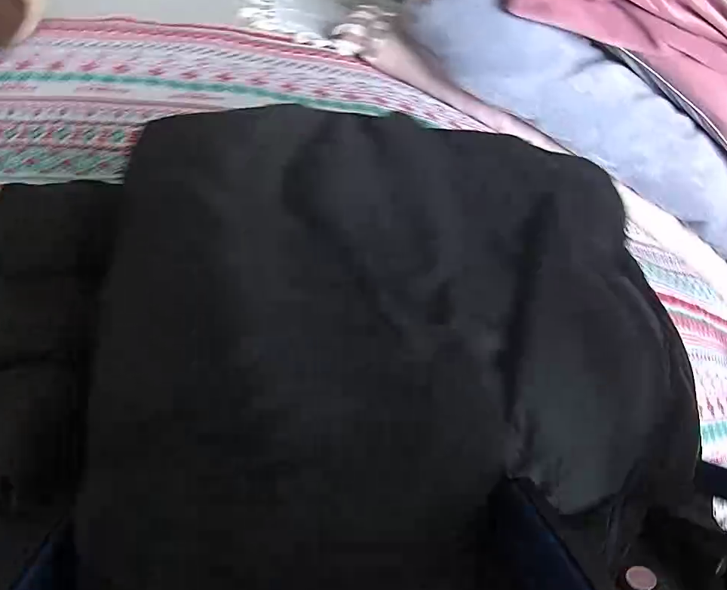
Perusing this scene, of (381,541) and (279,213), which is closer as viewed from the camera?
(381,541)

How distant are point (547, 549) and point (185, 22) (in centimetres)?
51.9

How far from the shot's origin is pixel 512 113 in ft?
1.454

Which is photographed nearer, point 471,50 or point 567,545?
point 567,545

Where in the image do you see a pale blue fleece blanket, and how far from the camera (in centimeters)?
[605,105], 41.6 centimeters

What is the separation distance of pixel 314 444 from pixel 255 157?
9.1cm

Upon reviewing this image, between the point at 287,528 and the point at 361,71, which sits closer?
the point at 287,528

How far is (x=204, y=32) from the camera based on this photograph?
398 mm

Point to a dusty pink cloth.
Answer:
(695,15)

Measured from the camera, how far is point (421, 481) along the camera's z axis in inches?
4.18

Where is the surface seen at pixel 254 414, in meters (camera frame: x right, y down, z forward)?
(-0.024, 0.027, 0.100)

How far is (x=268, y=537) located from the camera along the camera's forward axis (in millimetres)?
90

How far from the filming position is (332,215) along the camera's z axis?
0.140 meters

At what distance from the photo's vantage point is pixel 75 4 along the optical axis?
0.378 meters

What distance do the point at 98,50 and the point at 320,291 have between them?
0.357 meters

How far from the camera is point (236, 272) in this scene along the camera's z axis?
11.6 centimetres

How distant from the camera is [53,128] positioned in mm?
229

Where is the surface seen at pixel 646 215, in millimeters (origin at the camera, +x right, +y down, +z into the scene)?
(347, -106, 486)
